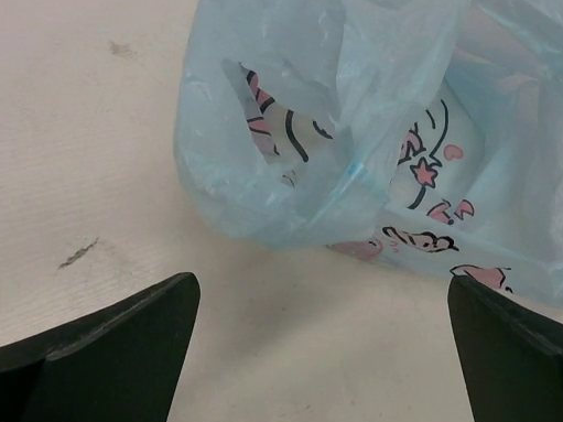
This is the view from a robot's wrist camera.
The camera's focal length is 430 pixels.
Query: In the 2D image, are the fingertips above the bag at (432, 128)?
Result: No.
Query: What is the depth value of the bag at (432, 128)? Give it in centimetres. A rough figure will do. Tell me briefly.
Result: 41 centimeters, roughly.
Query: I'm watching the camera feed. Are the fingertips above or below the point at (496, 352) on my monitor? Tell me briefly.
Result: The fingertips appear above the point at (496, 352) in the picture.
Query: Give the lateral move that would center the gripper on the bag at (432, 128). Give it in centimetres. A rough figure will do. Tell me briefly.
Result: Close to 9 centimeters to the right.
